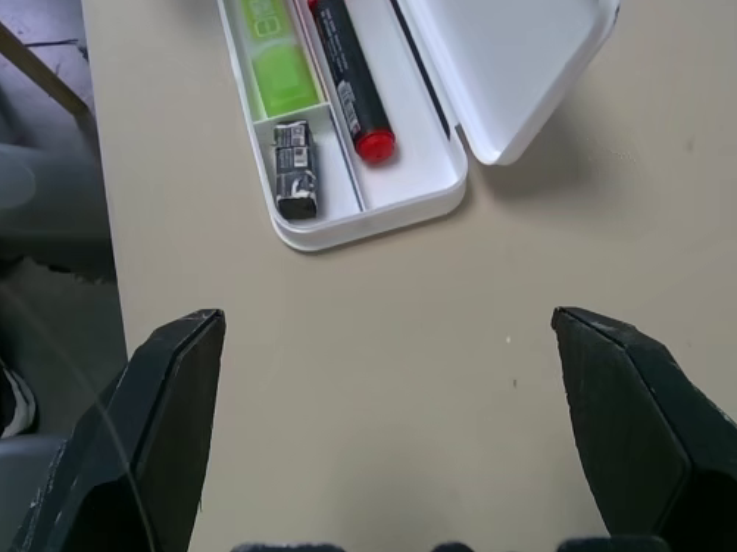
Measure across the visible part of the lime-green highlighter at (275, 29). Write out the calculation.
Physical size: about 2.4 cm
Endpoints: (246, 39), (292, 24)
Size in the image = sqrt((292 - 246)^2 + (39 - 24)^2) = 48 px
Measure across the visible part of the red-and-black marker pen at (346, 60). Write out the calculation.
Physical size: about 1.6 cm
Endpoints: (329, 67), (362, 54)
Size in the image = sqrt((362 - 329)^2 + (67 - 54)^2) = 35 px
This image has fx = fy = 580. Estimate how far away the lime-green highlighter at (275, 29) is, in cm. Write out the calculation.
Distance from the camera = focal length * physical size / size in the image = 580 * 2.4 / 48 = 29.0 cm
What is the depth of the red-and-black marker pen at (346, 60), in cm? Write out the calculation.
Distance from the camera = focal length * physical size / size in the image = 580 * 1.6 / 35 = 26.5 cm
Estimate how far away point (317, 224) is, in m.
0.238
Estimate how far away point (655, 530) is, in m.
0.082
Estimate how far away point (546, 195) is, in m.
0.250
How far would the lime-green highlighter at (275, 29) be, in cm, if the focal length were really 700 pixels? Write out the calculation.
Distance from the camera = focal length * physical size / size in the image = 700 * 2.4 / 48 = 35.0 cm
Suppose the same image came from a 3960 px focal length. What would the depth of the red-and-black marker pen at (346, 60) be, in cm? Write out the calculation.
Distance from the camera = focal length * physical size / size in the image = 3960 * 1.6 / 35 = 181.0 cm
